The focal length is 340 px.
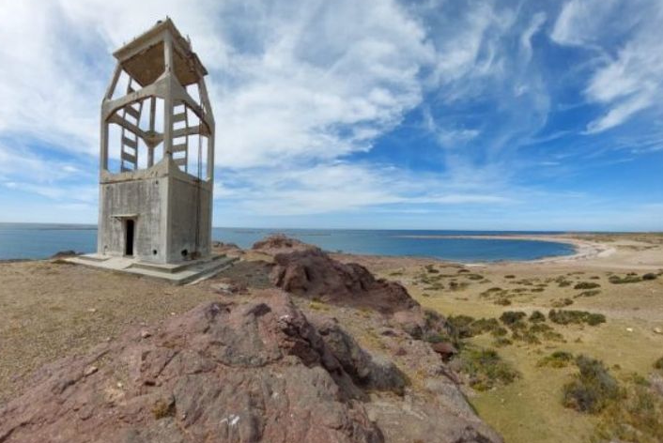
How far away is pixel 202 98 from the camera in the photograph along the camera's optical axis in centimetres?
1928

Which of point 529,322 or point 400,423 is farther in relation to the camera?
point 529,322

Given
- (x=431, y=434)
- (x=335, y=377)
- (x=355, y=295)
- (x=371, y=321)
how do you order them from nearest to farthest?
1. (x=431, y=434)
2. (x=335, y=377)
3. (x=371, y=321)
4. (x=355, y=295)

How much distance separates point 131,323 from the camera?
30.2 feet

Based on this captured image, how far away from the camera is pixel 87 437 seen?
4.50m

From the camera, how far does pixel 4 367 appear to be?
6.66m

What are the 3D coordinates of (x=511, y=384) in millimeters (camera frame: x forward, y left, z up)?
(11056, -5719, -5193)

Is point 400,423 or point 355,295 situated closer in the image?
point 400,423

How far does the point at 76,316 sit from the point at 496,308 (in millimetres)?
21605

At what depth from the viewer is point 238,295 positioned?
1371 cm

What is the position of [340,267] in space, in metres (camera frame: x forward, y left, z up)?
(18.63, -0.46, -2.49)

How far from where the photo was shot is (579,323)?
17140 millimetres

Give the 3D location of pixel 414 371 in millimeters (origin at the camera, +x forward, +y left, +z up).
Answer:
(9636, -2312, -4191)

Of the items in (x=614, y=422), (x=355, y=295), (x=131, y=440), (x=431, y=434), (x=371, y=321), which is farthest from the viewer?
(x=355, y=295)

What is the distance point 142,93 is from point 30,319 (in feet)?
39.7

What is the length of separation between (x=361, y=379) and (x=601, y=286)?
28.1 meters

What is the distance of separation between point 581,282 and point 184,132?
109ft

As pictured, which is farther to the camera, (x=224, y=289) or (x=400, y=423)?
(x=224, y=289)

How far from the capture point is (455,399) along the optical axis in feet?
28.1

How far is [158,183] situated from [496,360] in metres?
15.9

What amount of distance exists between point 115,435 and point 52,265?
14651 millimetres

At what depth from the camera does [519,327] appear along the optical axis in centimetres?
1690

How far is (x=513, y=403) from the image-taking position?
10014mm
